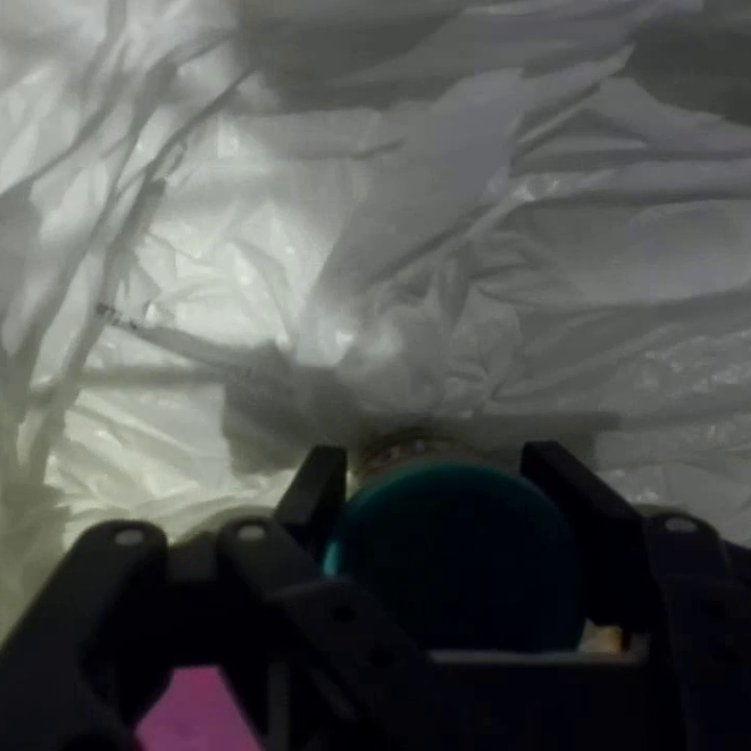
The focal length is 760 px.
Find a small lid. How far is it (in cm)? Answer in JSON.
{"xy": [459, 552], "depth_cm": 14.2}
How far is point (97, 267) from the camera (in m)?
0.15
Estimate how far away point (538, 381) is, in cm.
17.7
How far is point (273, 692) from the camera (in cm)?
10.3
